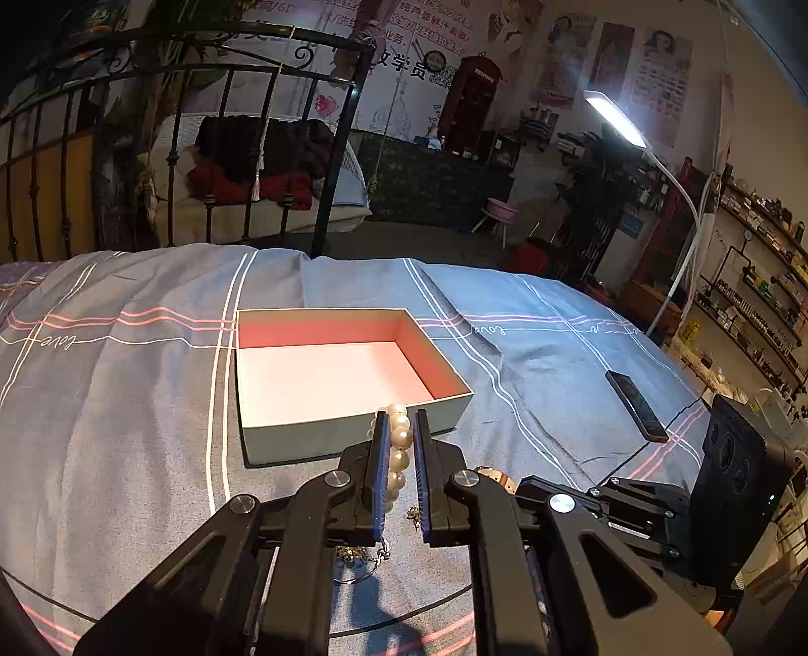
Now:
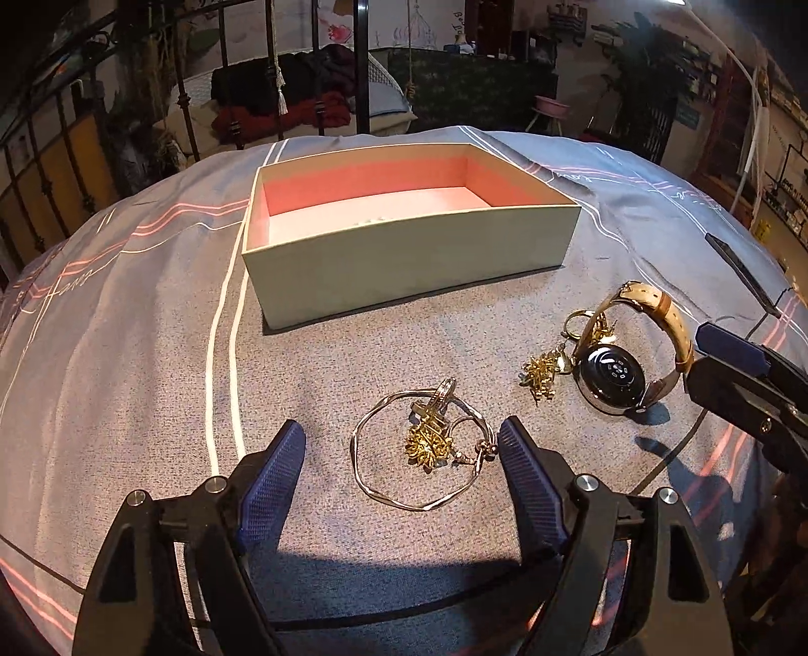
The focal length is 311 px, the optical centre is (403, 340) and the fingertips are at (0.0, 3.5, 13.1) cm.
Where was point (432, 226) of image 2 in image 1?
[363, 419]
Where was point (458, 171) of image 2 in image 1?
[392, 329]
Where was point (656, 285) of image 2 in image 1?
[532, 439]
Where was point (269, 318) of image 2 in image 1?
[250, 457]
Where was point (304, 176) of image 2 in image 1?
[273, 323]
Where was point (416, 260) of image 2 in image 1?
[349, 434]
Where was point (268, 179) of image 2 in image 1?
[244, 321]
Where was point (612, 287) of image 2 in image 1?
[489, 450]
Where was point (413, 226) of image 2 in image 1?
[351, 420]
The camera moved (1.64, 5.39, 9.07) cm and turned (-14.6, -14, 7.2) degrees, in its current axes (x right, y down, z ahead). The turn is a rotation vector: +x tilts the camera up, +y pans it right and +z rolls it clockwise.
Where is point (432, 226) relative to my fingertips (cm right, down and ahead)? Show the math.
Match in image 1: (363, 419)
Lens distortion: too large to triangulate
Depth by eye ≈ 13.9 cm
Right of the camera ≈ 1.3 cm
Down from the camera ≈ -5.4 cm
Offset = (right, down, depth) − fingertips = (1.3, -5.4, 13.9) − (0.0, 3.5, 13.1) = (1.3, -8.9, 0.8) cm
Between the fingers? no
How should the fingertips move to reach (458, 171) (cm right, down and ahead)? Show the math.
Match in image 1: (392, 329)
Lens distortion: too large to triangulate
Depth by eye ≈ 26.8 cm
Right of the camera ≈ 5.3 cm
Down from the camera ≈ -16.5 cm
Offset = (right, down, depth) − fingertips = (5.3, -16.5, 26.8) − (0.0, 3.5, 13.1) = (5.3, -20.0, 13.7) cm
Between the fingers? no
